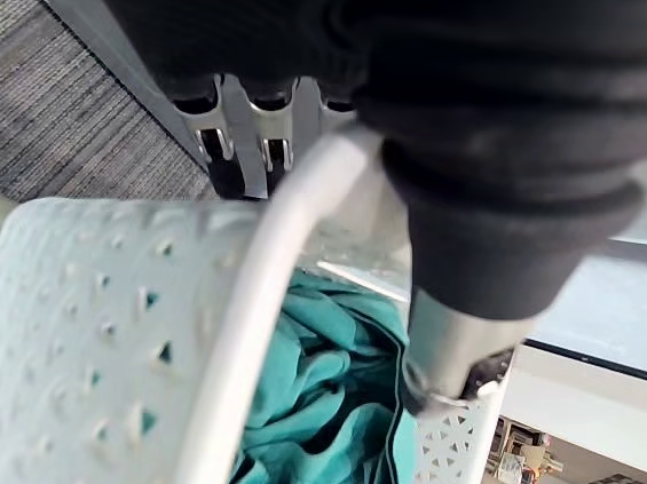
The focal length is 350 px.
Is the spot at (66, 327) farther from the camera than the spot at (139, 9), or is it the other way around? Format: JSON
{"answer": "spot at (66, 327)"}
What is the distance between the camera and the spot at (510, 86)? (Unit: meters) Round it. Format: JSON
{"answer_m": 0.04}
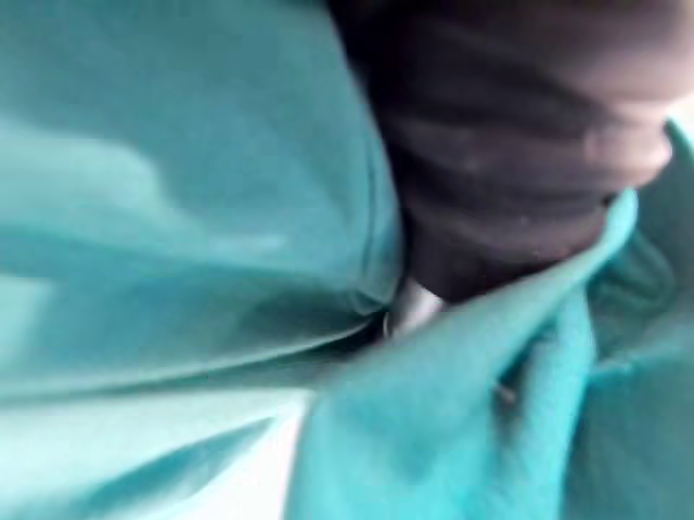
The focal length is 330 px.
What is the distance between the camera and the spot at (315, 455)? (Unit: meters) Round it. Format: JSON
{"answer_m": 0.06}
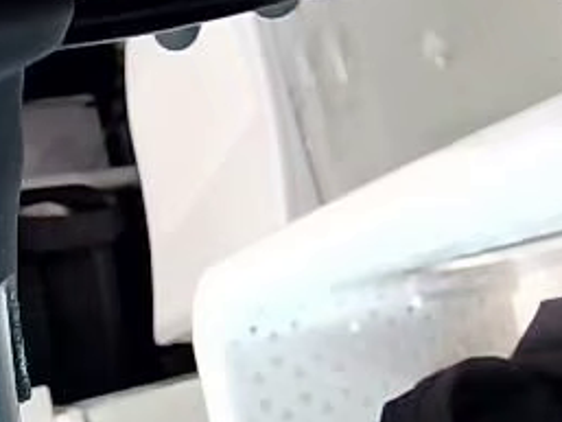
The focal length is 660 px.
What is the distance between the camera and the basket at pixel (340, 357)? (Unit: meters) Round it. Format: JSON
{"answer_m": 0.27}
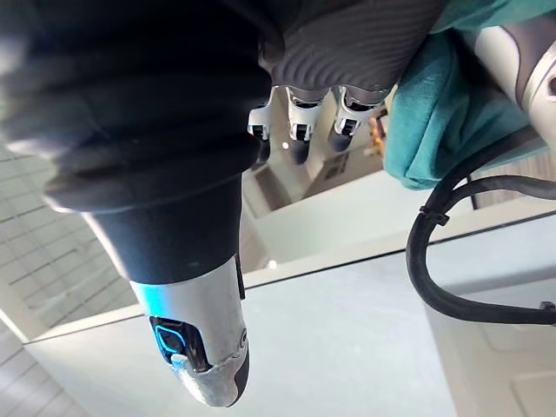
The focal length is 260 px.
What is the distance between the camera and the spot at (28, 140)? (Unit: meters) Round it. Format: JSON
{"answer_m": 0.05}
